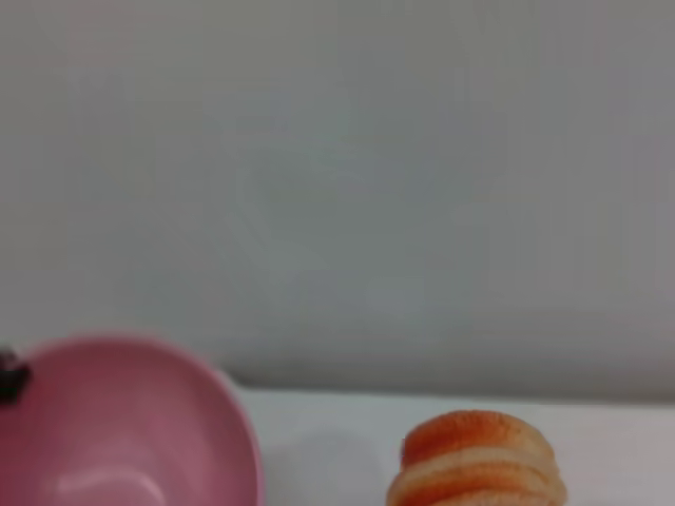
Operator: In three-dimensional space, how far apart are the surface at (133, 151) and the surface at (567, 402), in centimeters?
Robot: Approx. 30.5 cm.
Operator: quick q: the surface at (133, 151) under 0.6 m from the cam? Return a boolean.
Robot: True
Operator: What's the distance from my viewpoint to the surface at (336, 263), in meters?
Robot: Approx. 0.410 m.
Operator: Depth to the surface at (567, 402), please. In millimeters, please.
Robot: Approx. 380 mm.
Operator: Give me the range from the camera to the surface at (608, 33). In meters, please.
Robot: Approx. 0.271 m.
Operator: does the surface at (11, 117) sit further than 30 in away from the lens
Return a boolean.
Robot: False
